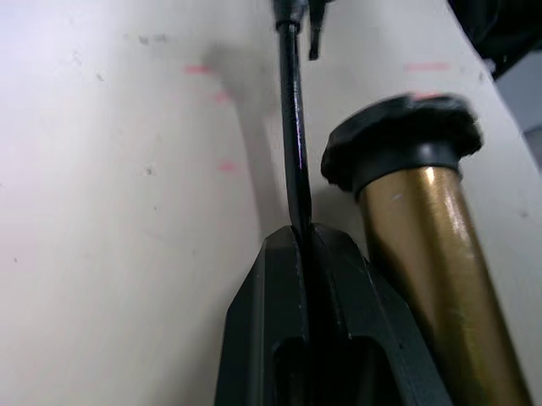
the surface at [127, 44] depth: 6.0 in
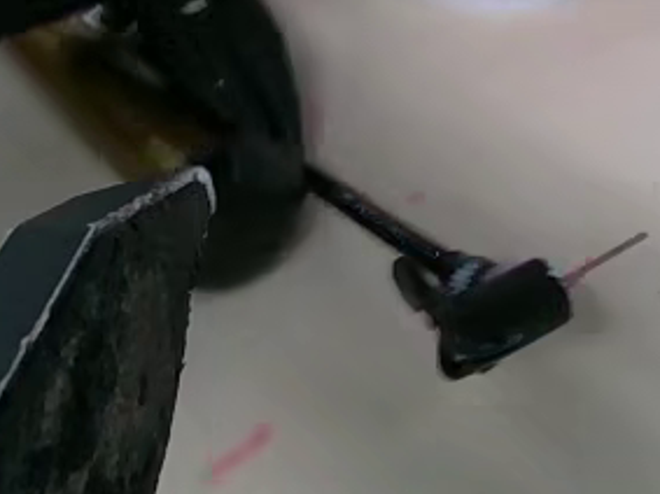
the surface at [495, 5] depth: 12.8 in
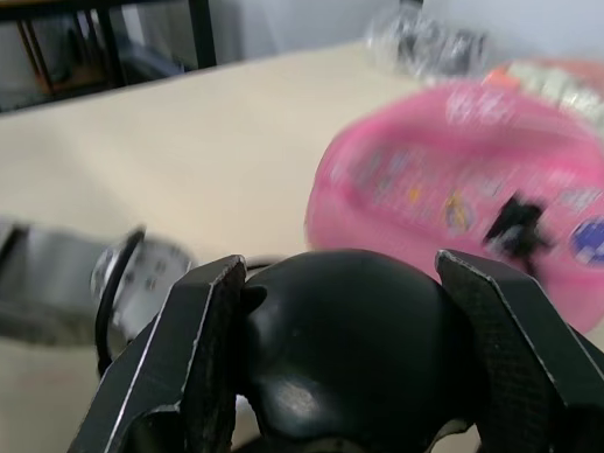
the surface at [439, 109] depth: 9.2 in
